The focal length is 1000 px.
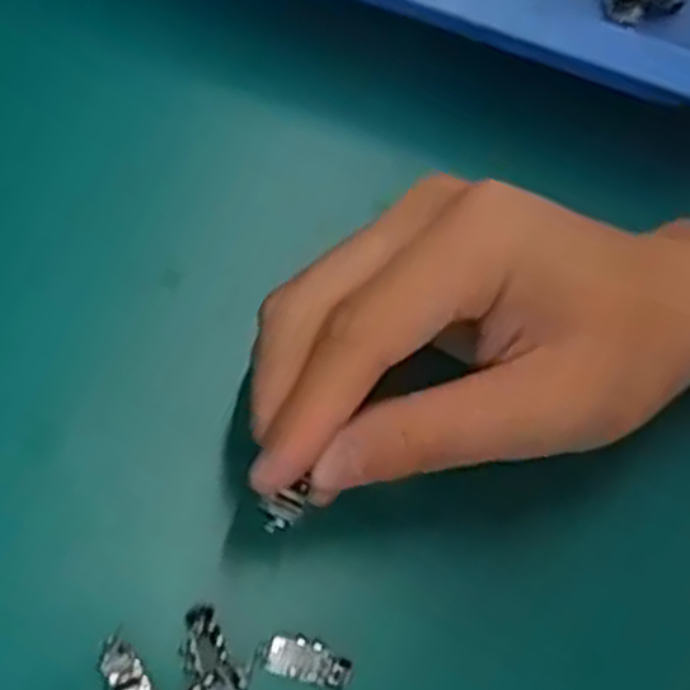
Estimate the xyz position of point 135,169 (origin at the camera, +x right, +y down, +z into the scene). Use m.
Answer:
(-0.081, -0.068, 0.387)

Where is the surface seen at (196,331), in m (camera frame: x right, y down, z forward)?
(-0.059, -0.006, 0.395)

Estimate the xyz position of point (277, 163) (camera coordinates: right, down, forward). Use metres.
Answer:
(-0.027, -0.070, 0.395)

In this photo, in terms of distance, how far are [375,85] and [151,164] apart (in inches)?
3.47

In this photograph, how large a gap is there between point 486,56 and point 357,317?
153mm

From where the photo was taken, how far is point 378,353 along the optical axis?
0.257 m

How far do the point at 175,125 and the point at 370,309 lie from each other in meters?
0.164

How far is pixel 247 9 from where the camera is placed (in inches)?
14.75

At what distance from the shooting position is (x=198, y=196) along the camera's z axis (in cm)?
39.4

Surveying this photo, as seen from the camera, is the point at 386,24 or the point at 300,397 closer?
the point at 300,397

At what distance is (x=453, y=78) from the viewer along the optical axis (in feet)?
1.242

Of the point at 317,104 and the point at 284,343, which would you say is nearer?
the point at 284,343

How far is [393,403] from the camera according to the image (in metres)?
0.262

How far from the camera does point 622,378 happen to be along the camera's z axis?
0.276m

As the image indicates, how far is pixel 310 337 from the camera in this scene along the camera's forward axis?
10.22 inches

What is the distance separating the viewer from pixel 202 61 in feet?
1.249

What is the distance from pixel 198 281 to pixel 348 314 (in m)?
0.149

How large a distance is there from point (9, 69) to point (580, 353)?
0.236 metres

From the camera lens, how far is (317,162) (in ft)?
1.295

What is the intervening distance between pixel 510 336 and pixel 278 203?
0.522 feet

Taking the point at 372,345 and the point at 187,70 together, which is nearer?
the point at 372,345
